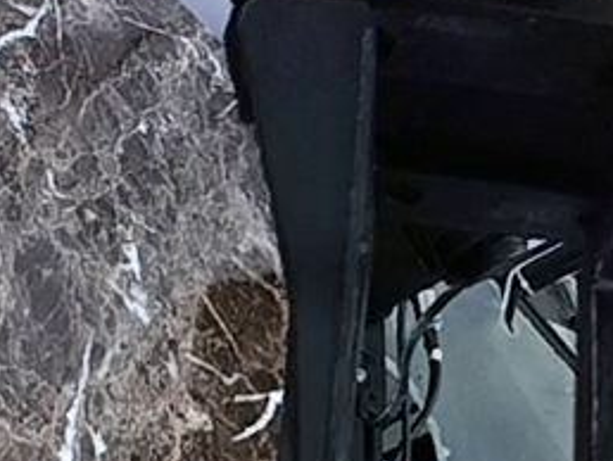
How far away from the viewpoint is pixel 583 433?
0.130 m

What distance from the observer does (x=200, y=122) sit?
50.6cm

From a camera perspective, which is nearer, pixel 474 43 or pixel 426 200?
pixel 474 43

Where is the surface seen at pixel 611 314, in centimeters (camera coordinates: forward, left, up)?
(14.1, -5.6, -1.5)

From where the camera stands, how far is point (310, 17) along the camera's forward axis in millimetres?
119

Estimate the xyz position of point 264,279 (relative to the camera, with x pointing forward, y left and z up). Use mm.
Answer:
(472, 24, -28)

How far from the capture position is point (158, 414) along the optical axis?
1.133ft

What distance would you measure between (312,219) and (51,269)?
252 mm

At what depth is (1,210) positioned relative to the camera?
0.333 m

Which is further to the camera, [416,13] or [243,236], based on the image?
[243,236]

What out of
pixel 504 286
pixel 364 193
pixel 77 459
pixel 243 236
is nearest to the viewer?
pixel 364 193

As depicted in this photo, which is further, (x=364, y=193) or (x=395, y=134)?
(x=395, y=134)

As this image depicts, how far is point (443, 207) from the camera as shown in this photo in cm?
16.8

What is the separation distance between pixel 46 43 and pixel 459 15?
346mm

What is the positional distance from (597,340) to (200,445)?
0.823ft

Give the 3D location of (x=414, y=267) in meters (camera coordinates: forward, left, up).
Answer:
(0.492, -0.066, -0.022)

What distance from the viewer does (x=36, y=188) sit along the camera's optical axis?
1.171 ft

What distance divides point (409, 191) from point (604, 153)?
0.041 meters

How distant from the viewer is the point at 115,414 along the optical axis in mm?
326

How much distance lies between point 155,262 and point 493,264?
0.193 metres

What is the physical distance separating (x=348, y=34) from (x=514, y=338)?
68.3 centimetres

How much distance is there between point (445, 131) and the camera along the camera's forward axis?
15.3 centimetres

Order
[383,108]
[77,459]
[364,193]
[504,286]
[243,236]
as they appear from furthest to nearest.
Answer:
[504,286]
[243,236]
[77,459]
[383,108]
[364,193]
